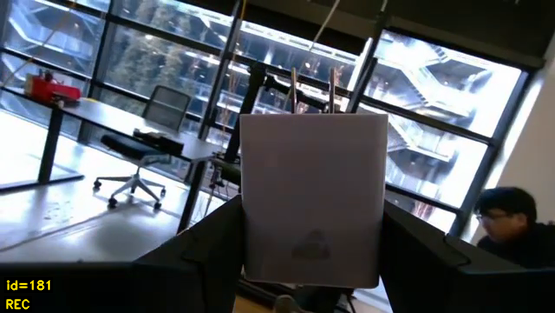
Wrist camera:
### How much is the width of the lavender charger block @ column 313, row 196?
Something like 44 millimeters.

